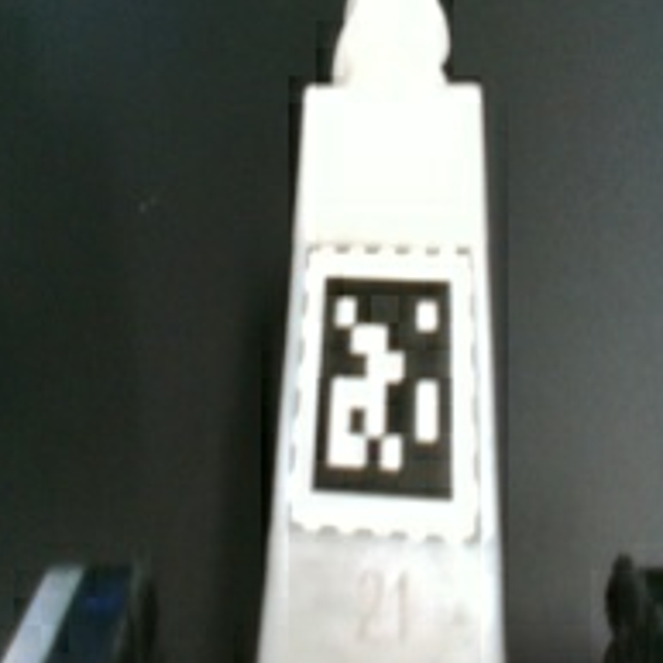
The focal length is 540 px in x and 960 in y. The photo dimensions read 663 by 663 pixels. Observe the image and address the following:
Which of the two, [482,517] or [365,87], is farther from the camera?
[365,87]

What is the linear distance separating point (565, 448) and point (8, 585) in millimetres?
108

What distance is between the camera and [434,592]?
2.73 inches

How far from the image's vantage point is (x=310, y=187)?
0.089 metres

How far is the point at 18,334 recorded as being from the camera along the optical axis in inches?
4.76

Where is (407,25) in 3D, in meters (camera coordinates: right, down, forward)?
(0.015, -0.034, 0.106)

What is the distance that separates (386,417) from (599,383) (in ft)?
0.182

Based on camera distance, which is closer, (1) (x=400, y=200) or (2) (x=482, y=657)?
(2) (x=482, y=657)

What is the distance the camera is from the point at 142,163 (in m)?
0.132

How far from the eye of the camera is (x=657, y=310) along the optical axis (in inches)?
4.38

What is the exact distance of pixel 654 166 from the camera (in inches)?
4.77

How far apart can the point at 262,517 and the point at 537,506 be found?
5.2 cm

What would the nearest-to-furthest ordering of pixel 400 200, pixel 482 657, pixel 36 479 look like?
1. pixel 482 657
2. pixel 400 200
3. pixel 36 479

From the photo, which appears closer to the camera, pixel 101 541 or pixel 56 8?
pixel 101 541

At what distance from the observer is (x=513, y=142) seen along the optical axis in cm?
12.6

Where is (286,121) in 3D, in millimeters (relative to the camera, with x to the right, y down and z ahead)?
(-11, -29, 132)

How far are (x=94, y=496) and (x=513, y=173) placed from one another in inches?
3.85

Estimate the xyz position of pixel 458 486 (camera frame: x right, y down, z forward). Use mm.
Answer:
(17, 12, 73)

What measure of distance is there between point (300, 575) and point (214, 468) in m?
0.042

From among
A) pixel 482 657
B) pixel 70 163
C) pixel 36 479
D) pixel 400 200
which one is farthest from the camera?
pixel 70 163

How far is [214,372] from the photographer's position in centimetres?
11.5

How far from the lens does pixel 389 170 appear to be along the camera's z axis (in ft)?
0.292
